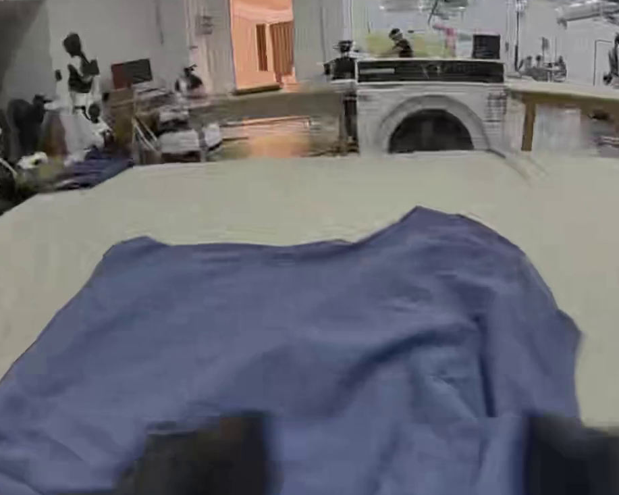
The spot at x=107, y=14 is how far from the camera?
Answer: 454.5 centimeters
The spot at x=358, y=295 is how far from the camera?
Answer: 42.4 centimeters
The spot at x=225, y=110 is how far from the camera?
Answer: 167.8 centimeters
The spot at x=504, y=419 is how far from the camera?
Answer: 25.6 centimeters
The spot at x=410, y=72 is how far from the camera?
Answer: 131.4 centimeters
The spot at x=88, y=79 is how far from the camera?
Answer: 329.6 centimeters
